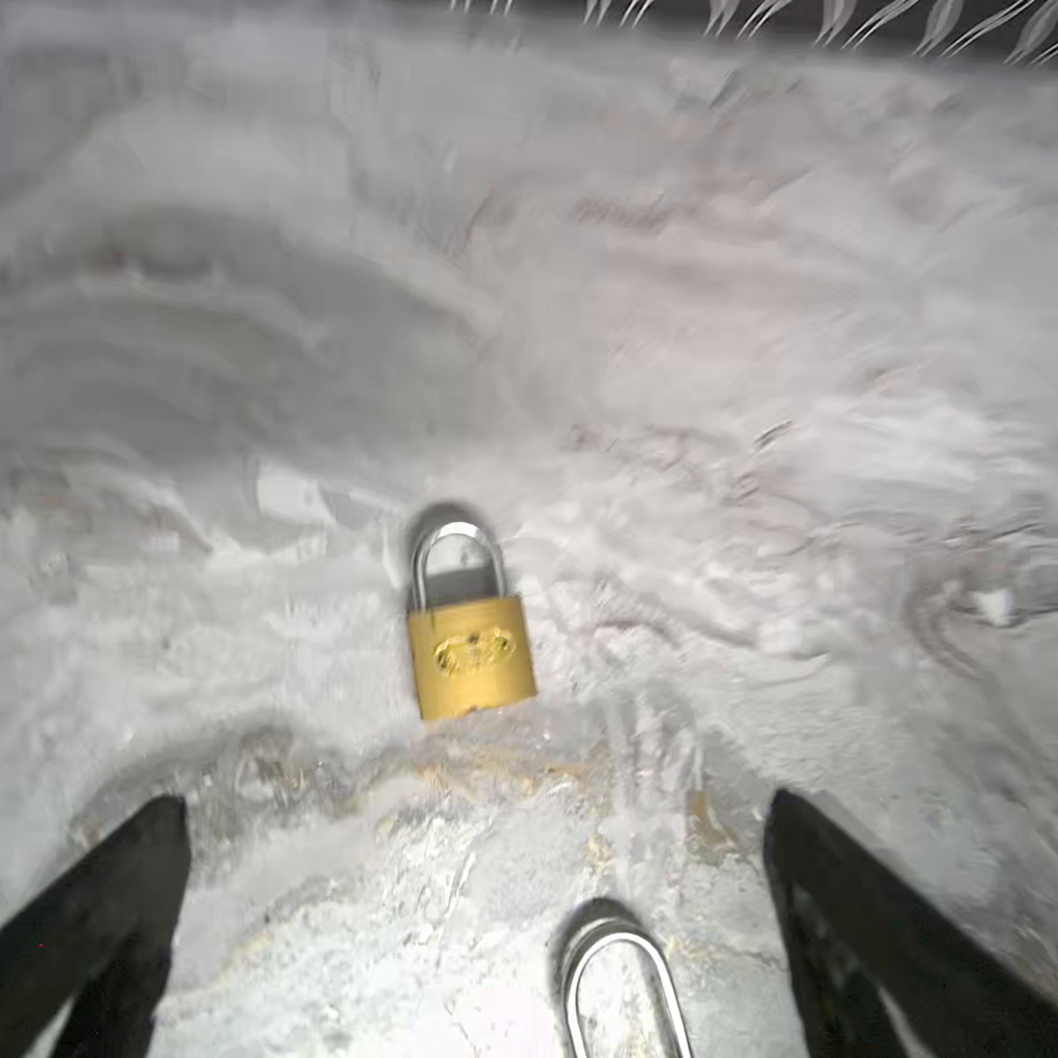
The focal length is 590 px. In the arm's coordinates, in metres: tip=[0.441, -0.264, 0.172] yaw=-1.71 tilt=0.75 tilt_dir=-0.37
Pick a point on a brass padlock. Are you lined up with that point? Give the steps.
Brass padlock: pixel (473, 670)
Spot straight below the gripper: (396, 734)
Error right in the picture: about 0.028 m
Error up in the picture: about 0.023 m
Picture right, in the arm's axes = (cos(yaw), sin(yaw)) = (cos(-1.71), sin(-1.71)) = (-0.139, -0.990)
Picture up, in the arm's axes = (-sin(yaw), cos(yaw)) = (0.990, -0.139)
Move = error right * picture right + error up * picture up = 0.028 * (-0.139, -0.990) + 0.023 * (0.990, -0.139) = (0.019, -0.031) m
Goal = tip + move = (0.441, -0.264) + (0.019, -0.031) = (0.460, -0.295) m
Length of the move = sqrt(0.019^2 + (-0.031)^2) = 0.036 m
Lined up (within 0.02 m)? 0.036 >= 0.02, so no
